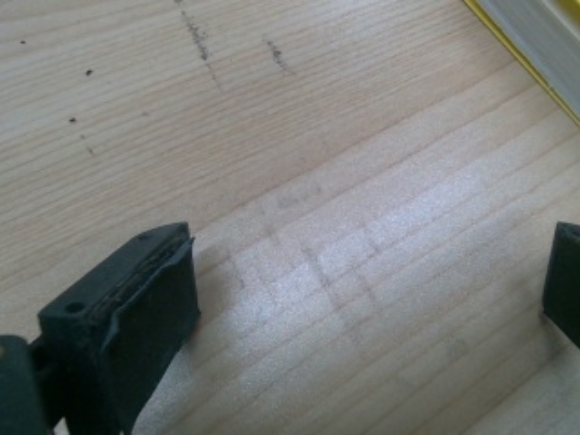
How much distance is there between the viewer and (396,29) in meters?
0.129

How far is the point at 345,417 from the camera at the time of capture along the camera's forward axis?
9.2 cm

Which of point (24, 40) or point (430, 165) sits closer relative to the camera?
point (430, 165)

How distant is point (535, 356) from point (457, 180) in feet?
0.164

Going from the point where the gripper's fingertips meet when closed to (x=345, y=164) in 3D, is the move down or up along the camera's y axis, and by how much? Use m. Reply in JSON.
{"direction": "up", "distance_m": 0.018}

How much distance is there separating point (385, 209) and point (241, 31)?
0.078 m

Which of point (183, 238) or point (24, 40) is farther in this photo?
point (24, 40)

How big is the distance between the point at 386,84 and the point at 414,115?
0.045ft

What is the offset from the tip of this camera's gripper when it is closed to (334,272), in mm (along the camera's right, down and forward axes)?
(-9, 13, -7)

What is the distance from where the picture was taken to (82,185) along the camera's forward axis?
0.388 ft

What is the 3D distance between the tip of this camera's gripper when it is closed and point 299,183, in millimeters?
21

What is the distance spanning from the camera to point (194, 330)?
0.334ft

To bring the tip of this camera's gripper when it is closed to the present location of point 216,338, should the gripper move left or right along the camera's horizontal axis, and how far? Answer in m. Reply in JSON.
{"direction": "left", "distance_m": 0.039}

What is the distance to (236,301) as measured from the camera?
0.103 meters

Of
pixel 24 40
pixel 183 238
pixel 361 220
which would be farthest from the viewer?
pixel 24 40

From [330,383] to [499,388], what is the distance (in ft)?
0.134

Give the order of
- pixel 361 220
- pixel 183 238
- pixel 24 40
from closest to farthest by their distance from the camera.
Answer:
pixel 183 238 < pixel 361 220 < pixel 24 40

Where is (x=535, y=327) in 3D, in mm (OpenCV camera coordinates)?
(63, 28, 94)

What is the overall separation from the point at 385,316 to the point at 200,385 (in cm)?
4.8

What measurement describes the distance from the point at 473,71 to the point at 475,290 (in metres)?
0.071

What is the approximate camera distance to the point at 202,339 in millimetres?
101

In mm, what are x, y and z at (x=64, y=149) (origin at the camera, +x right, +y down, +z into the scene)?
(-67, -20, 123)

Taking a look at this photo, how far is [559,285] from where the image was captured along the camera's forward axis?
78 millimetres

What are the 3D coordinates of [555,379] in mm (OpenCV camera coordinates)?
(65, 40, 90)

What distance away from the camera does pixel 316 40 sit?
13.0 centimetres

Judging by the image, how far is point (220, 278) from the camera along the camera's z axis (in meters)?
0.106

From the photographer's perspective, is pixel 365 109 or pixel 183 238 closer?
pixel 183 238
